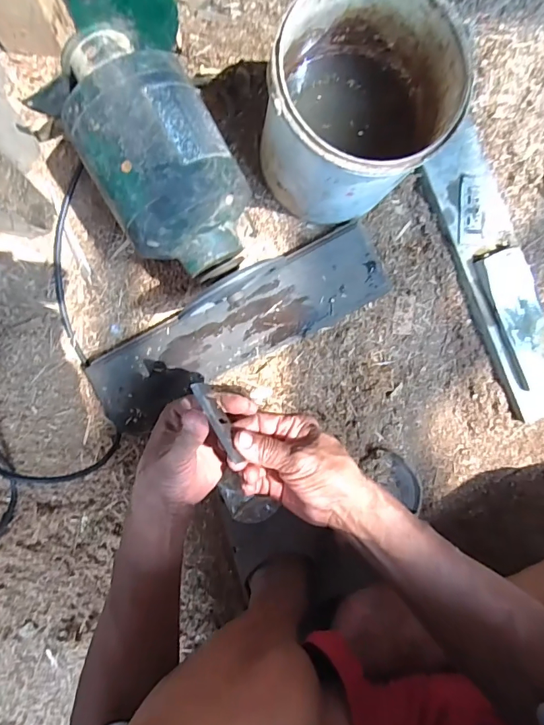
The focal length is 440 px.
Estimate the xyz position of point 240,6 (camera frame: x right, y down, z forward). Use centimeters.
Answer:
(-4.0, -45.4, 54.9)

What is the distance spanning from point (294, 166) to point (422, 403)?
1.125ft

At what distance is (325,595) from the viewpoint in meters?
0.529

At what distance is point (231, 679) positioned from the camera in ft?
0.931

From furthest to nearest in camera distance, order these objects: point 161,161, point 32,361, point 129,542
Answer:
point 32,361 → point 129,542 → point 161,161

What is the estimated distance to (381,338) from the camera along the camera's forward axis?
0.571m

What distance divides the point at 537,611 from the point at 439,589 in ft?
0.248

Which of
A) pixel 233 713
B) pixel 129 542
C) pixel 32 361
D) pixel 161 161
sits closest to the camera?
pixel 233 713

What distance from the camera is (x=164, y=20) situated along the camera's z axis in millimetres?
415

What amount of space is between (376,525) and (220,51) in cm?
57.3

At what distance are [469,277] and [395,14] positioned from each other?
295 mm

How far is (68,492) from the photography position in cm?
57.6

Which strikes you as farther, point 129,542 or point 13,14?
point 13,14

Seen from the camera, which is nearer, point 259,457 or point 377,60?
point 259,457

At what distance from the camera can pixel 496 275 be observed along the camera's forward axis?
531 millimetres

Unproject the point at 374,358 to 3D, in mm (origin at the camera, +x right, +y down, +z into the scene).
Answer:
(133, -5, 568)

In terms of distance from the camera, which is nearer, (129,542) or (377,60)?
(129,542)

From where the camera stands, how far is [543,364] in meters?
0.547

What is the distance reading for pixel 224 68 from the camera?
0.536 metres

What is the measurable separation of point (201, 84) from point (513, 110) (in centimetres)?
41.0

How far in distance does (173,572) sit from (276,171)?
1.433 ft

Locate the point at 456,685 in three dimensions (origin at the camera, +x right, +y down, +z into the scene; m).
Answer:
(0.176, 0.308, 0.423)

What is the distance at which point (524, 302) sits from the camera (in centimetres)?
53.2
